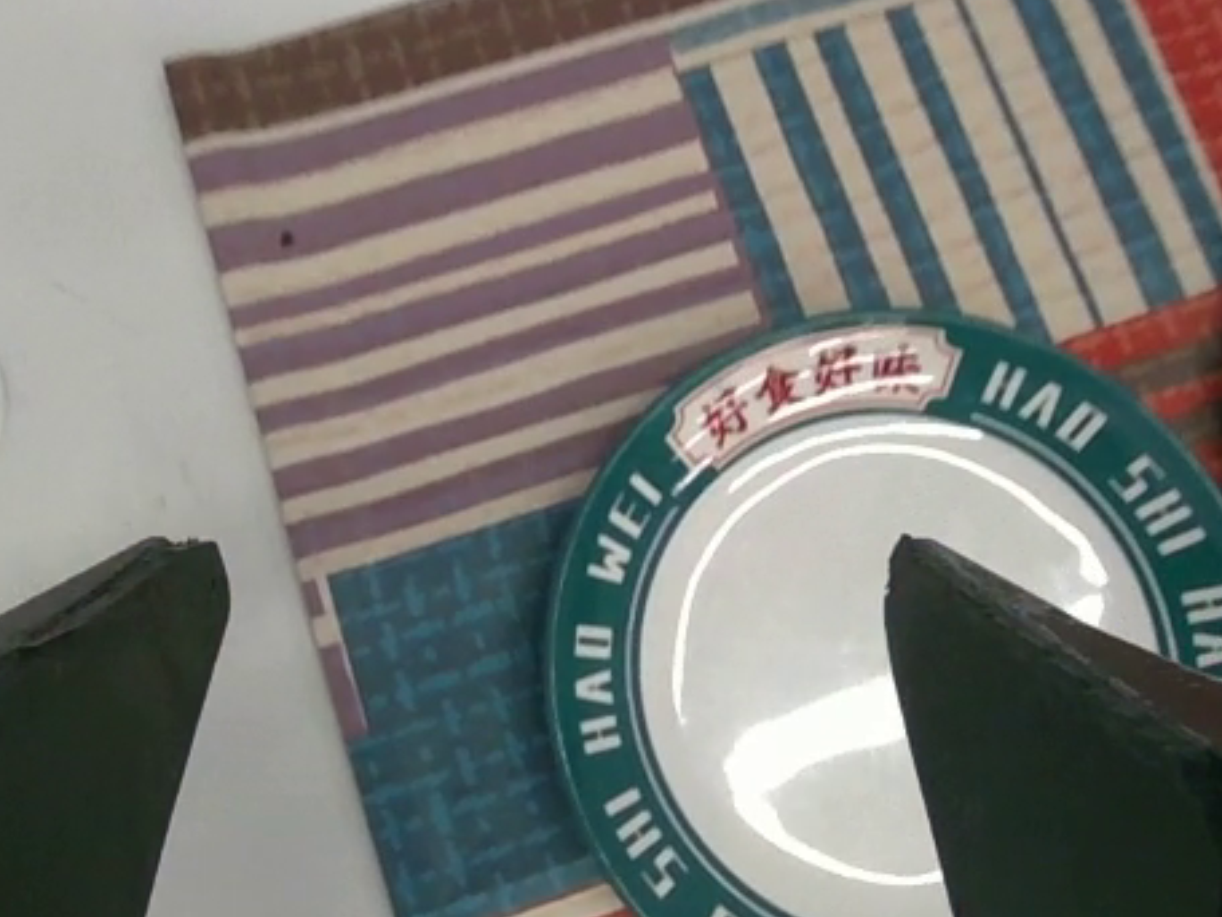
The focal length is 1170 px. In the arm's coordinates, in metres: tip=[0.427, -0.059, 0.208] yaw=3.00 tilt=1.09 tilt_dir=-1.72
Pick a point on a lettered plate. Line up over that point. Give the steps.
Lettered plate: at (877, 427)
Going straight down, the gripper lands at: (541, 619)
Offset right in the image ≈ 0.098 m
Offset up in the image ≈ 0.056 m
Image right, in the arm's axes = (cos(yaw), sin(yaw)) = (cos(3.00), sin(3.00)) = (-0.990, 0.141)
Image up, in the arm's axes = (-sin(yaw), cos(yaw)) = (-0.141, -0.990)
Move = offset right × image right + offset up × image up = 0.098 × (-0.990, 0.141) + 0.056 × (-0.141, -0.990) = (-0.105, -0.042) m
Target = tip + move = (0.427, -0.059) + (-0.105, -0.042) = (0.322, -0.101) m
Length of the move = √((-0.105)² + (-0.042)²) = 0.113 m
Lined up before the move (within 0.02 m)? 0.113 ≥ 0.02, so no
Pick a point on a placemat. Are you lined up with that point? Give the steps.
Placemat: at (979, 84)
Going straight down, the gripper lands at: (541, 619)
Offset right in the image ≈ 0.140 m
Offset up in the image ≈ 0.172 m
Image right, in the arm's axes = (cos(yaw), sin(yaw)) = (cos(3.00), sin(3.00)) = (-0.990, 0.141)
Image up, in the arm's axes = (-sin(yaw), cos(yaw)) = (-0.141, -0.990)
Move = offset right × image right + offset up × image up = 0.140 × (-0.990, 0.141) + 0.172 × (-0.141, -0.990) = (-0.163, -0.151) m
Target = tip + move = (0.427, -0.059) + (-0.163, -0.151) = (0.264, -0.210) m
Length of the move = √((-0.163)² + (-0.151)²) = 0.222 m
Lined up (within 0.02 m)? 0.222 ≥ 0.02, so no
